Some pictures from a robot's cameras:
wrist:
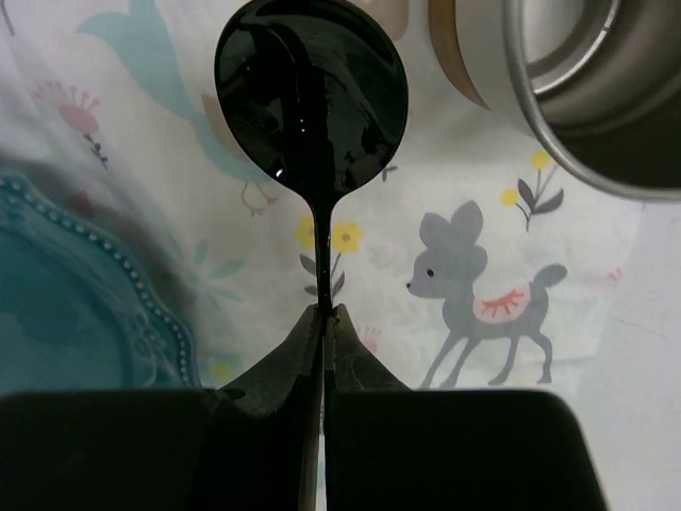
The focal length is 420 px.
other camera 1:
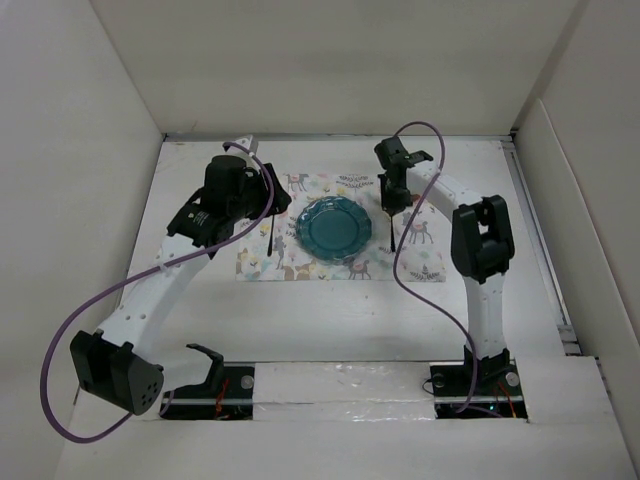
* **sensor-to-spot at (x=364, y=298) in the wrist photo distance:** 0.186 m.
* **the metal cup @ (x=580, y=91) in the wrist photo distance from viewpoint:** 0.144 m.
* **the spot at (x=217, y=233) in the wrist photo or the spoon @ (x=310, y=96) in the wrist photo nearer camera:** The spoon @ (x=310, y=96) in the wrist photo.
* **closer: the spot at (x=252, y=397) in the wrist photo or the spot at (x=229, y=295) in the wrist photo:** The spot at (x=252, y=397) in the wrist photo.
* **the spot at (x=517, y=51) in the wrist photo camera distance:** 0.070 m.
